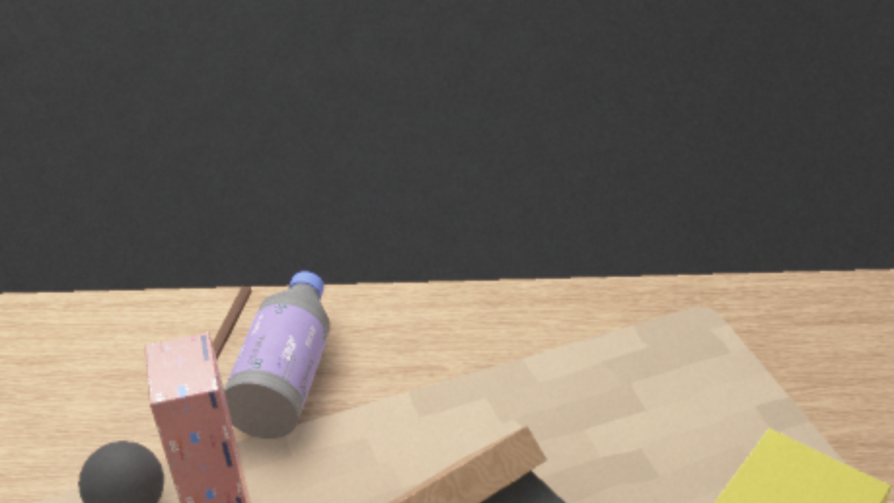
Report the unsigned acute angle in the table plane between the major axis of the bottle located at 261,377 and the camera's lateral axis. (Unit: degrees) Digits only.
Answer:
81
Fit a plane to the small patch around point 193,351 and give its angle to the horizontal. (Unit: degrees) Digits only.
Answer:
0
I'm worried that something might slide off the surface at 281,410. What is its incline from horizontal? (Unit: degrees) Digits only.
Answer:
89
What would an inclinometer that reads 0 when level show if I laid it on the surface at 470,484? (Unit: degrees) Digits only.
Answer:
37
